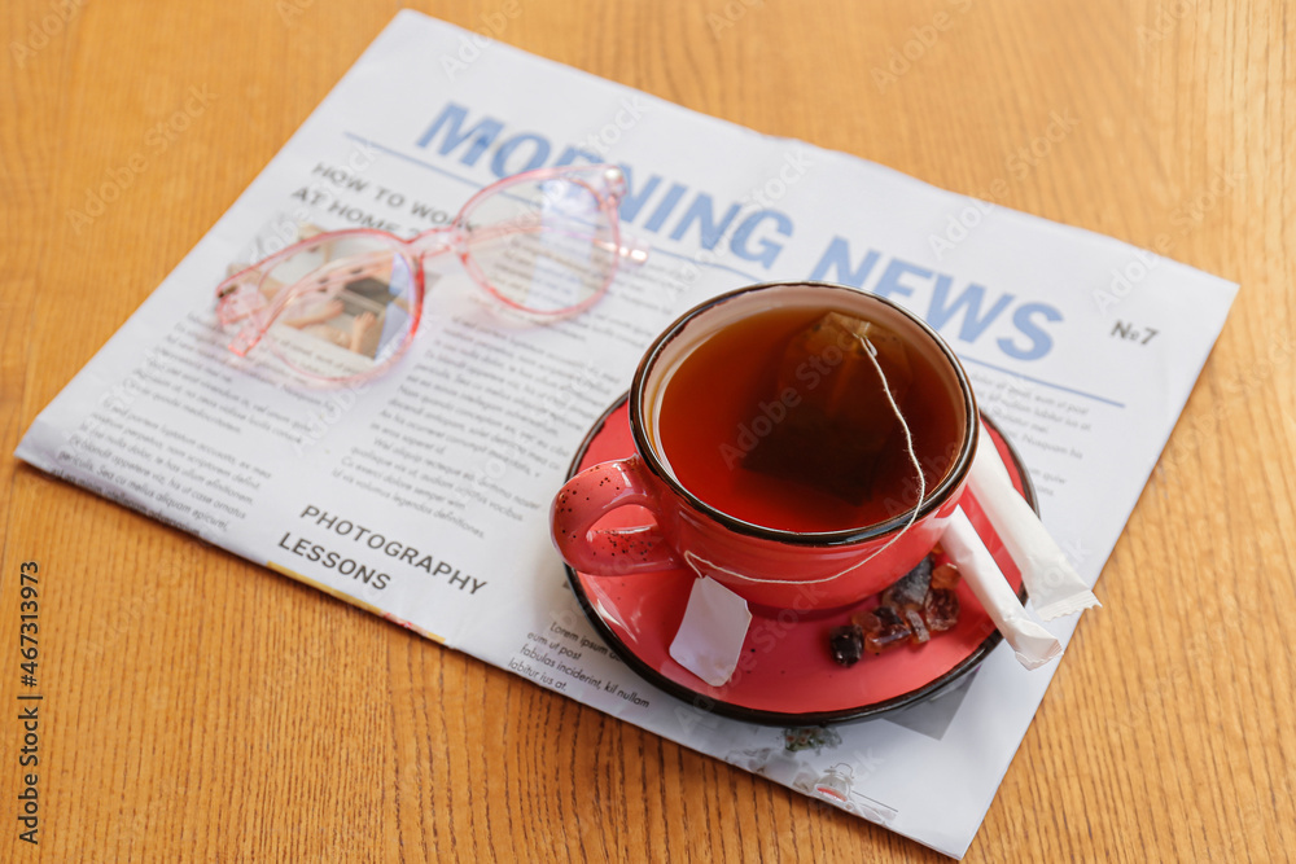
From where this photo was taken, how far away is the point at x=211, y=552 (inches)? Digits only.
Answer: 17.8
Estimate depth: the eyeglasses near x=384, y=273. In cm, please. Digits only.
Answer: 51.6
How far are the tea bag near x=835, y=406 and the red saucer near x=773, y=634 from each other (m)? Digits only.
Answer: 0.072
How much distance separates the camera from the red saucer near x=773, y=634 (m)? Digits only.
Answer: 0.404
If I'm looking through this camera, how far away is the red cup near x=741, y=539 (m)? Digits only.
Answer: 0.360
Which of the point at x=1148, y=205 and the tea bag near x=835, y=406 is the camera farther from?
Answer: point at x=1148, y=205
